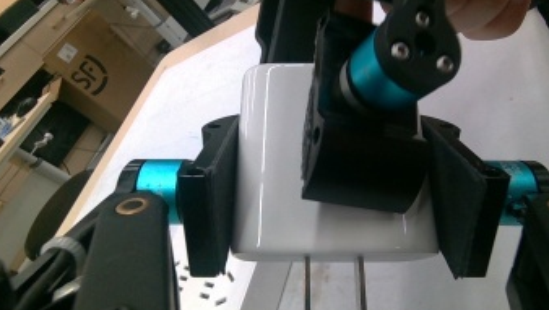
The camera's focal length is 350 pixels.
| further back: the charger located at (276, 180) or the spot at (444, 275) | the spot at (444, 275) |
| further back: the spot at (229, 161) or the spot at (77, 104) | the spot at (77, 104) |
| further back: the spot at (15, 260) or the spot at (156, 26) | the spot at (156, 26) |
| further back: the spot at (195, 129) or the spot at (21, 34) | the spot at (21, 34) |
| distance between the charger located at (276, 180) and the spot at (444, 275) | 5 in |
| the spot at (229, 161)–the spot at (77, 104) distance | 114 in |
